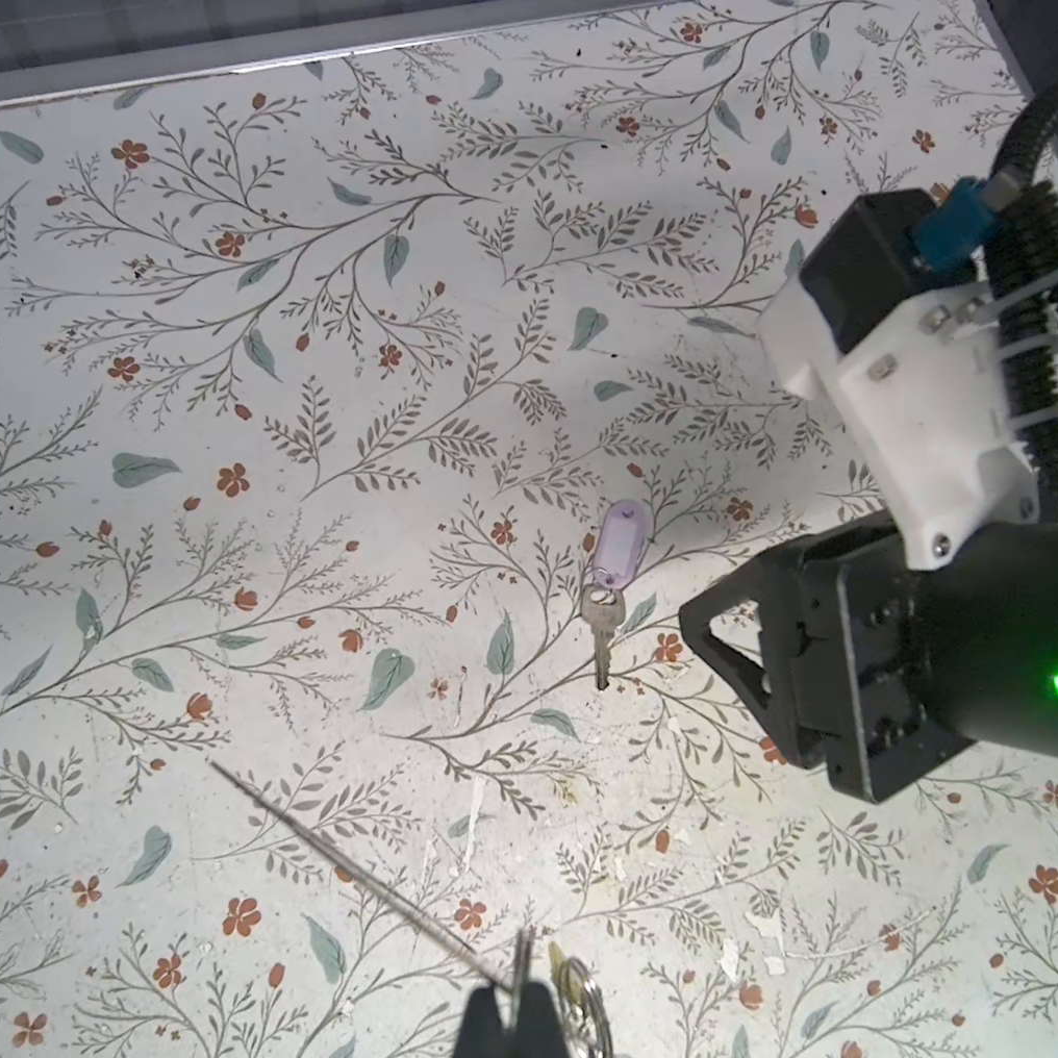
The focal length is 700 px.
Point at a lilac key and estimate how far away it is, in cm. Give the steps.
Pixel: (625, 527)
Endpoints: (605, 586), (637, 501)
Span in pixels = √((637 - 605)² + (586 - 501)²) = 91 px
Real span ≈ 5.0 cm
Depth = focal length · real span / span in pixels = 700 · 5.0 / 91 = 38.5 cm
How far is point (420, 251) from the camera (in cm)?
41.0
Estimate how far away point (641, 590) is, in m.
0.384
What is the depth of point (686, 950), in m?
0.346
